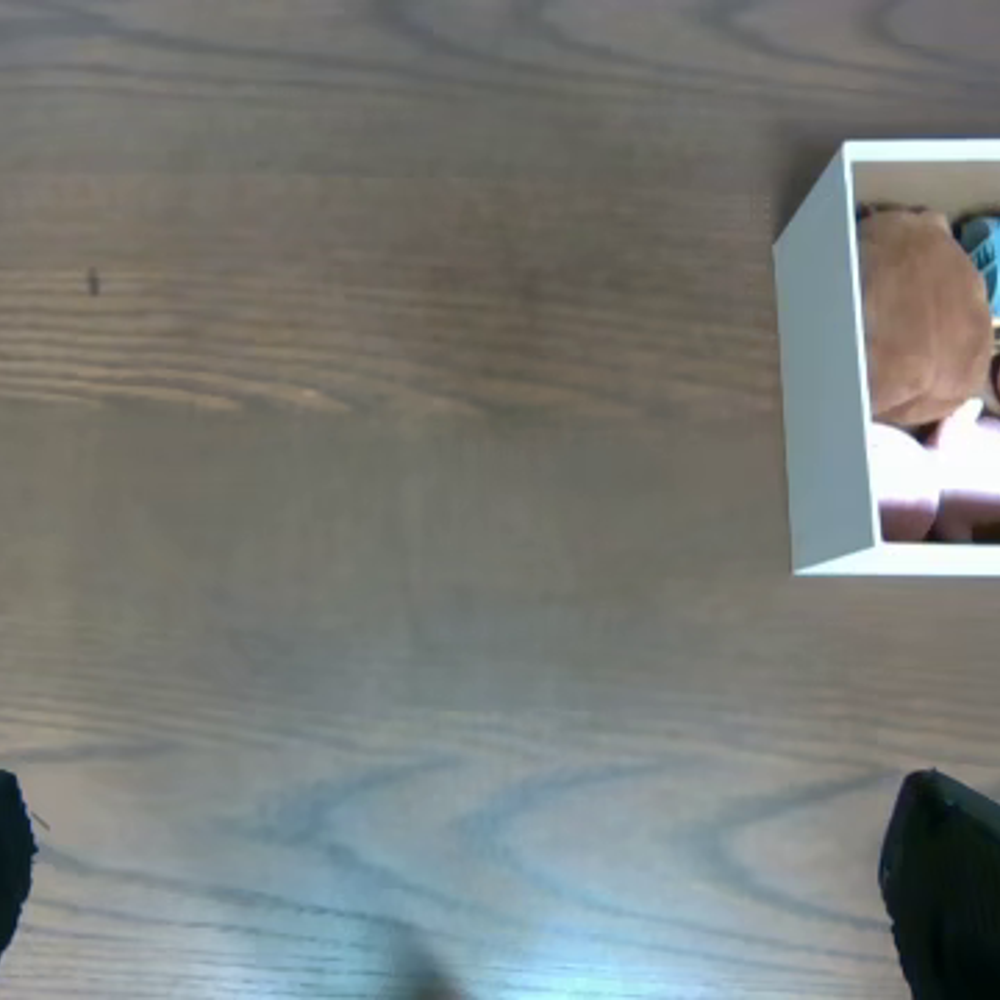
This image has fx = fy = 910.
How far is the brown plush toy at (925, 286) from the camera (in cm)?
42.6
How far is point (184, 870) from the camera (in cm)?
45.5
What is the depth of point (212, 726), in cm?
46.8
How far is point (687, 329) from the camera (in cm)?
49.8
